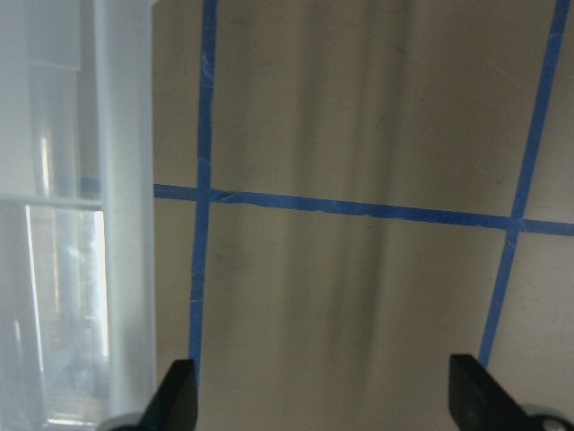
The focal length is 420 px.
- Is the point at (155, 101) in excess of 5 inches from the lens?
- yes
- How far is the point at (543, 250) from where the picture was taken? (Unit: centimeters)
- 32.2 centimeters
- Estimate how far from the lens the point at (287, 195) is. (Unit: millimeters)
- 308 millimeters
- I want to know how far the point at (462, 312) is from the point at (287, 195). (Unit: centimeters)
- 16.9 centimeters
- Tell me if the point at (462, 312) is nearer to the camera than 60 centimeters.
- yes
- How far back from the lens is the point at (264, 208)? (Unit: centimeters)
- 30.9 centimeters
